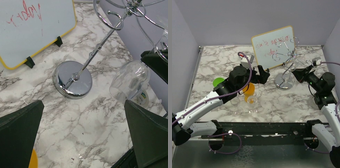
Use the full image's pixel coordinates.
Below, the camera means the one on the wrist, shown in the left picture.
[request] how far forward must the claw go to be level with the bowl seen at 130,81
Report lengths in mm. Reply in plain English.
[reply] Along the gripper's pointing direction, the bowl seen at 130,81 lies ahead of the fingertips by 106 mm.
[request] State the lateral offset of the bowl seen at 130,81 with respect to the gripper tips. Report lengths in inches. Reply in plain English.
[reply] The horizontal offset in the image from the tool tip to the bowl seen at 130,81 is 3.5 in to the right.
